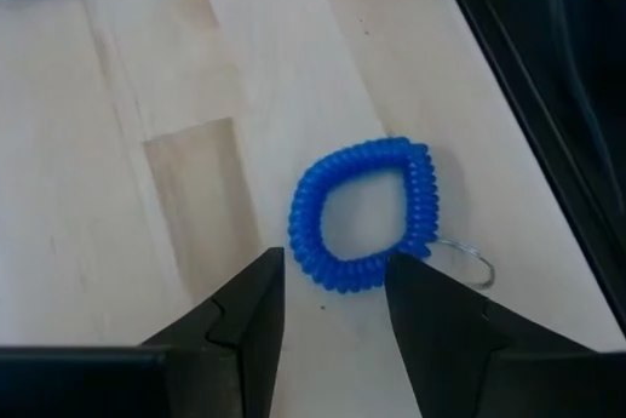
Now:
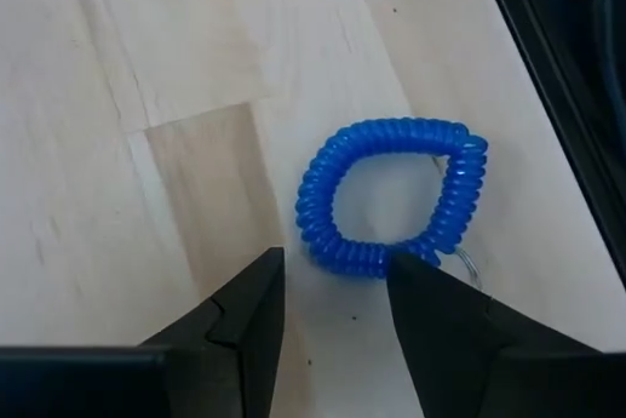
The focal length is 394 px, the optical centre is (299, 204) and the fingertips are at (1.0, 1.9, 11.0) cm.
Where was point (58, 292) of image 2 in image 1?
[68, 286]
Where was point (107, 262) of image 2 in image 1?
[108, 260]
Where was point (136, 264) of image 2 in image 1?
[132, 262]
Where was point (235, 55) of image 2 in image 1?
[220, 76]
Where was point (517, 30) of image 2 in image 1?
[482, 38]
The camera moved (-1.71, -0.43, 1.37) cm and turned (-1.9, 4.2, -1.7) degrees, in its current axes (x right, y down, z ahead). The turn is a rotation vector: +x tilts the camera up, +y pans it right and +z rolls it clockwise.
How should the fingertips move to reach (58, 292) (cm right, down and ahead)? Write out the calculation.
Match in image 1: (68, 286)
Lens distortion: small
Corrected for the turn = (68, 286) rotated by (1.9, -4.2, 1.7) degrees = (27, 268)
Parallax in x = 27 - 58 = -31 px
Pixels from centre = 27 - 299 = -272 px
Depth = (focal length × move right - pixels from centre × move ahead) / parallax = (394 × (-1.71) - (-272) × 1.37) / (-31) = (-673.74 - (-372.64)) / (-31) = -301.1 / (-31) = 9.7 cm
Right of the camera = (x - centre x) × depth / focal length = (58 - 299) × 9.7 / 394 = -5.9 cm
Down from the camera = (y - centre y) × depth / focal length = (292 - 204) × 9.7 / 394 = 2.2 cm
Offset = (right, down, depth) - fingertips = (-5.9, 2.2, 9.7) - (1.0, 1.9, 11.0) = (-6.9, 0.3, -1.3) cm
Would the fingertips close on that exact spot? no
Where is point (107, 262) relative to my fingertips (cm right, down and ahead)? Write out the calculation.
Match in image 1: (108, 260)
Lens distortion: small
Corrected for the turn = (108, 260) rotated by (1.9, -4.2, 1.7) degrees = (70, 242)
Parallax in x = 70 - 107 = -37 px
Pixels from centre = 70 - 299 = -229 px
Depth = (focal length × move right - pixels from centre × move ahead) / parallax = (394 × (-1.71) - (-229) × 1.37) / (-37) = (-673.74 - (-313.73)) / (-37) = -360.01 / (-37) = 9.7 cm
Right of the camera = (x - centre x) × depth / focal length = (107 - 299) × 9.7 / 394 = -4.7 cm
Down from the camera = (y - centre y) × depth / focal length = (262 - 204) × 9.7 / 394 = 1.4 cm
Offset = (right, down, depth) - fingertips = (-4.7, 1.4, 9.7) - (1.0, 1.9, 11.0) = (-5.7, -0.5, -1.3) cm
Would the fingertips close on that exact spot? no
